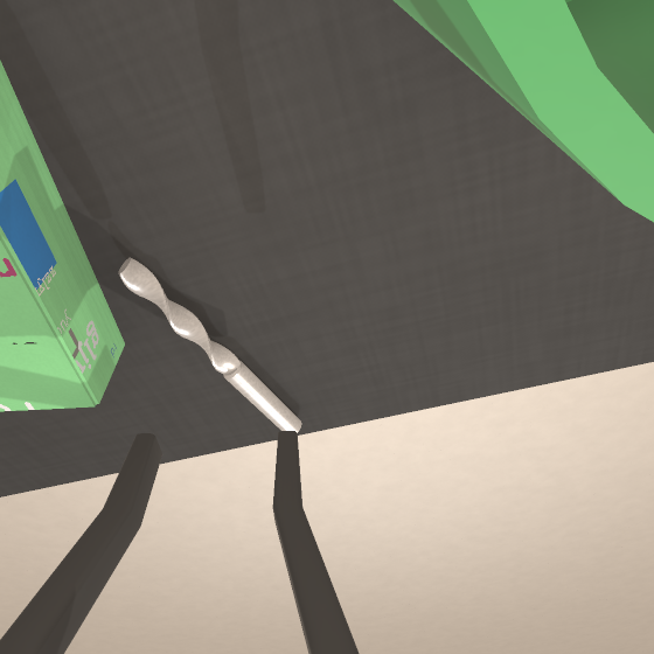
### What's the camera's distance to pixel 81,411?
roughly 18.6cm

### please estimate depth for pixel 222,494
roughly 159.4cm

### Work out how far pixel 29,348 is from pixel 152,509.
roughly 173.6cm

